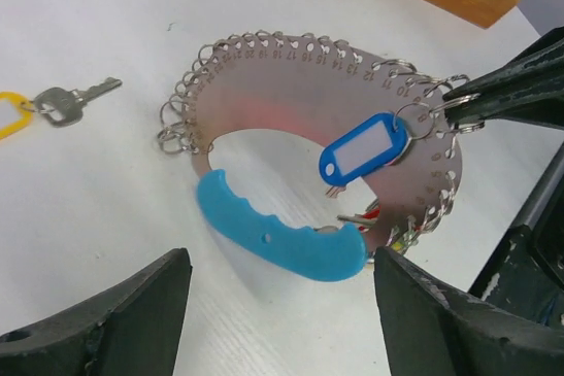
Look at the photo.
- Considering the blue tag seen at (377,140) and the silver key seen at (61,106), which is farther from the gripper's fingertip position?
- the silver key
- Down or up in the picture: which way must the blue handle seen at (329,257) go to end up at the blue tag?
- up
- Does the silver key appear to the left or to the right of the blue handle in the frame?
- left
